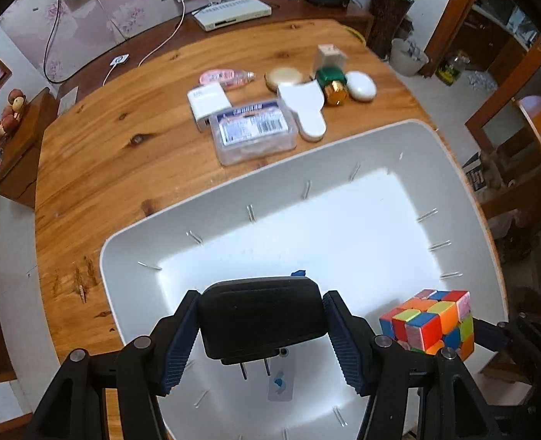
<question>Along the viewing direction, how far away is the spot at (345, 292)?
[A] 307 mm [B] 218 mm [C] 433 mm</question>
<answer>B</answer>
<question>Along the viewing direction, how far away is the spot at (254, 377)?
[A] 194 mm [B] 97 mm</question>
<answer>A</answer>
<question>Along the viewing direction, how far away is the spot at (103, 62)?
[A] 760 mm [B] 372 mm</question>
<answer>A</answer>
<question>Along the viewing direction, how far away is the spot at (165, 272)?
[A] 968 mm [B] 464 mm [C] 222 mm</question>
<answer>C</answer>
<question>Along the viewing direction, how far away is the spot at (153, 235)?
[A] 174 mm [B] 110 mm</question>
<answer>A</answer>
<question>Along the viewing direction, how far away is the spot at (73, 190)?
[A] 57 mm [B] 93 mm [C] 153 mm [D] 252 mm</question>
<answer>D</answer>
